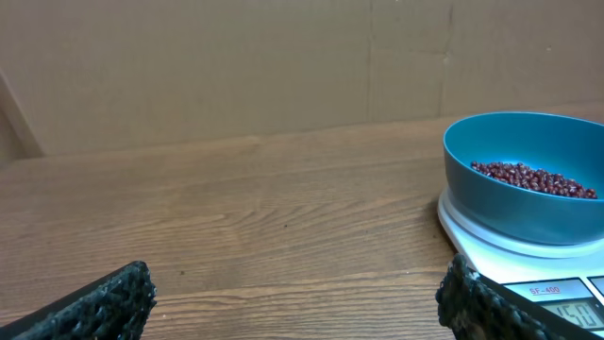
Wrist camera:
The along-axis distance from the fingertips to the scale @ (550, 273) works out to 4.8 in.
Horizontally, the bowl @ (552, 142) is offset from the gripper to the right.
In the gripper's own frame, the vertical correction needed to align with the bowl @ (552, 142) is 1.8 in down.
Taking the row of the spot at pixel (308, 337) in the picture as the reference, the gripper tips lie above it.
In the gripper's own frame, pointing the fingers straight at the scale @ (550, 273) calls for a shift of 8.2 in right and 4.7 in down.
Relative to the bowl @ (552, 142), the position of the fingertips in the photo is lower.
